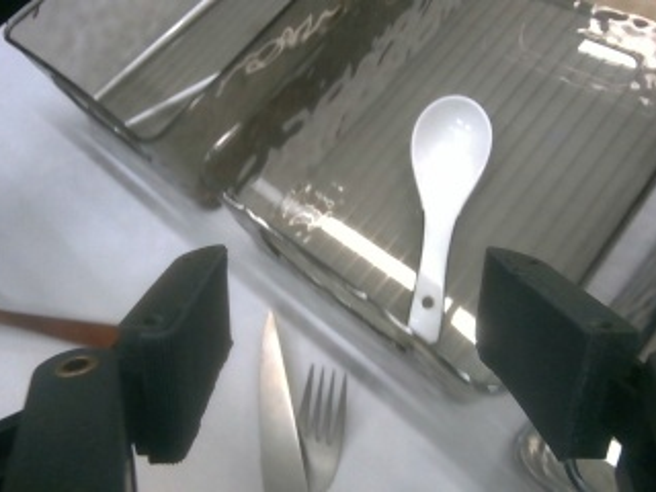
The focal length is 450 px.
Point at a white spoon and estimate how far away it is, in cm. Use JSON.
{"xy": [449, 142], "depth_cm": 24.6}
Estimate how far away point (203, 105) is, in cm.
22.0
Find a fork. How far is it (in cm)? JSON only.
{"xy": [320, 419], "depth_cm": 22.1}
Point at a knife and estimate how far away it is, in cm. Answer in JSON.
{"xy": [285, 472], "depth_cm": 21.3}
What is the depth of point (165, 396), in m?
0.069
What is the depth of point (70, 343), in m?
0.265
